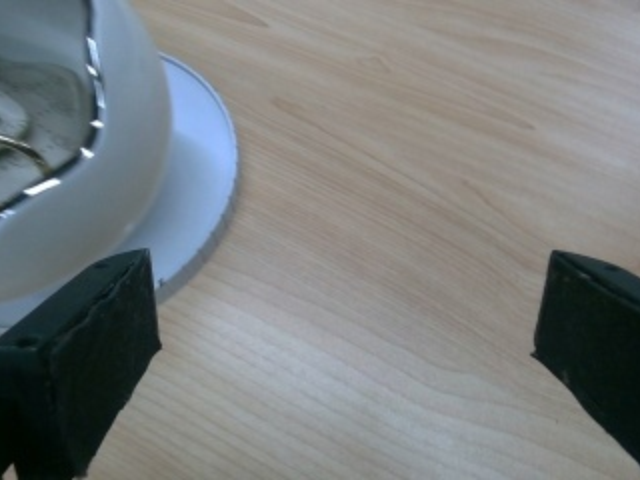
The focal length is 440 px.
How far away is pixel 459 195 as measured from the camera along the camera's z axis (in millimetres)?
232

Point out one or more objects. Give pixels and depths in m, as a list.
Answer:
- bowl [35, 131]: 0.154 m

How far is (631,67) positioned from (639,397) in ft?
0.978

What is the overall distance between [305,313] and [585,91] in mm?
227

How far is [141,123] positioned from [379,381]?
138mm

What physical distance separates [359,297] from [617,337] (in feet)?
0.438

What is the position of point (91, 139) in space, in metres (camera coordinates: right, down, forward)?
(-0.065, -0.029, 0.121)

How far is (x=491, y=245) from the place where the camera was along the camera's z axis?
22.1 cm

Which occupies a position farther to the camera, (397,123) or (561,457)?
(397,123)

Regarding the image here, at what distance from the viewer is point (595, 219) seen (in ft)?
0.762

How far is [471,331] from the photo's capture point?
0.657 feet

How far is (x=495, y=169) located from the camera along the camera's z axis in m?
0.242

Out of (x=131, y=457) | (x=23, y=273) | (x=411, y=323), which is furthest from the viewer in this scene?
(x=411, y=323)

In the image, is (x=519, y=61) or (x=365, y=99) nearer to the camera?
(x=365, y=99)

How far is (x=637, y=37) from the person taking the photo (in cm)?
30.1

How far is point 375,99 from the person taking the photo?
0.257 m

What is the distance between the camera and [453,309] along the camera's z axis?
0.204m

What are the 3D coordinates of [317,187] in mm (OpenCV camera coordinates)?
(-2, -28, 227)
